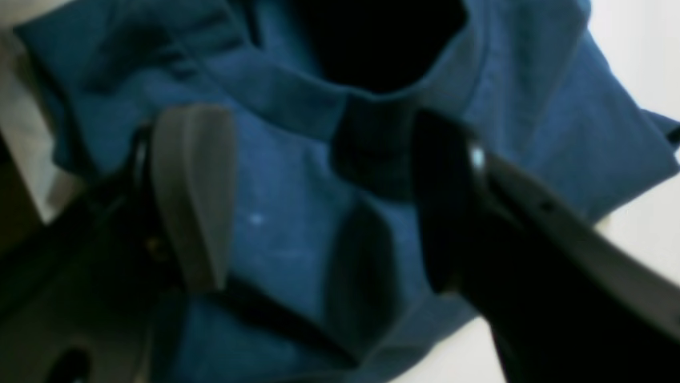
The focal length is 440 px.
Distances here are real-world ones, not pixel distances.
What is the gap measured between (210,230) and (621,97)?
177 mm

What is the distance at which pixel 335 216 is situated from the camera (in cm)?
14.6

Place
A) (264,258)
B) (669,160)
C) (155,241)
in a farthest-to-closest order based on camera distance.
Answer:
(669,160) > (264,258) > (155,241)

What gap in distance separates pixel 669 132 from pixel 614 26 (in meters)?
0.065

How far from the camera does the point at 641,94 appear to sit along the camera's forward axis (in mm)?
232

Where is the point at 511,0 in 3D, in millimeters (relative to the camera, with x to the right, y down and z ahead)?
(63, -71, 161)

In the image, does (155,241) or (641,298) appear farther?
(155,241)

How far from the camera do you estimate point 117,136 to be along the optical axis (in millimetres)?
146

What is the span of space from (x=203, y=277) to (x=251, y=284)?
4.4 centimetres

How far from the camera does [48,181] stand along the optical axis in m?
0.170

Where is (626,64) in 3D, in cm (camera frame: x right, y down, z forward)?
(15.0, -6.7, 23.2)

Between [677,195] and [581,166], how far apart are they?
0.098m

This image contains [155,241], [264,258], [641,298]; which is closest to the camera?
[641,298]

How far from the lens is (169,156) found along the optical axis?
0.262 ft

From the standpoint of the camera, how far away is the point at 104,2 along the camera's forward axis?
0.532 ft

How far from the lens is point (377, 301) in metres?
0.142

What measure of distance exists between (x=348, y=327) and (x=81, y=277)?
0.301 feet

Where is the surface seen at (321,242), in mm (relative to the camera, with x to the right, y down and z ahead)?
(-6, 16, 144)

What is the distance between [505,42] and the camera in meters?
0.162

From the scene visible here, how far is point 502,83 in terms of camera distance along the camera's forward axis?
0.161 meters

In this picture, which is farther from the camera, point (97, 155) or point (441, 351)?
point (441, 351)

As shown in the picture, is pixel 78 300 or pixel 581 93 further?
pixel 581 93

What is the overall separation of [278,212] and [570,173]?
115 mm
